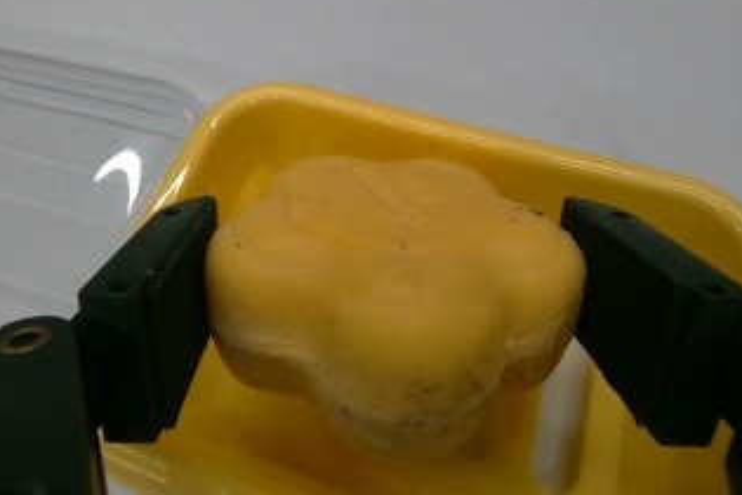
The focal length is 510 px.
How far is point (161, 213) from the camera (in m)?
0.087
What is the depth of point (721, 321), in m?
0.065
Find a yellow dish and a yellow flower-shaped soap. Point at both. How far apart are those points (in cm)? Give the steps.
Yellow dish: pixel (250, 441), depth: about 11.8 cm
Yellow flower-shaped soap: pixel (394, 281), depth: about 6.9 cm
Difference in the image plane: about 5.2 cm
Depth difference = 11.8 - 6.9 = 4.9 cm
Distance = sqrt(difference in the image plane^2 + depth difference^2) = sqrt(5.2^2 + 4.9^2) = 7.1 cm
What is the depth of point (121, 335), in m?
0.066
